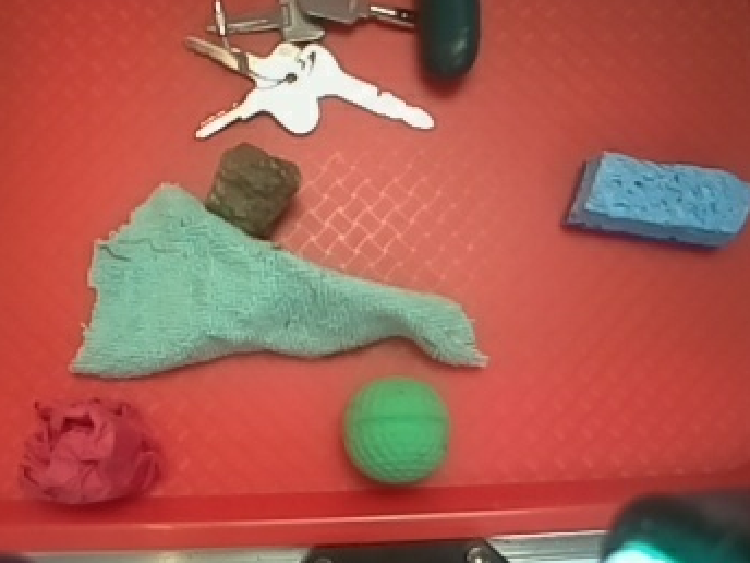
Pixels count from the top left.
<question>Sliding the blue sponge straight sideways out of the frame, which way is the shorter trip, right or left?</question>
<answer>Right.</answer>
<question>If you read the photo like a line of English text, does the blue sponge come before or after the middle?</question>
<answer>After.</answer>
